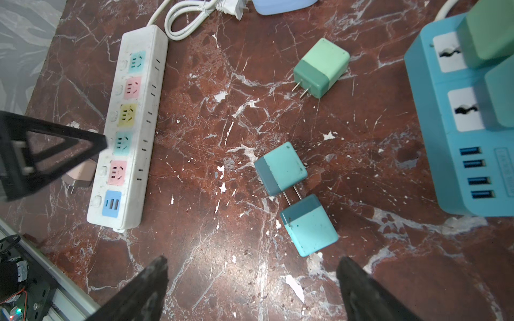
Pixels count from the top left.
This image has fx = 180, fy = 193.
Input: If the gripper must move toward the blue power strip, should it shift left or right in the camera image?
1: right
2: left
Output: 1
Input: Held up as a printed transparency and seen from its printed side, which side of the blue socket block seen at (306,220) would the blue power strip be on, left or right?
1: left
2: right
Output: 2
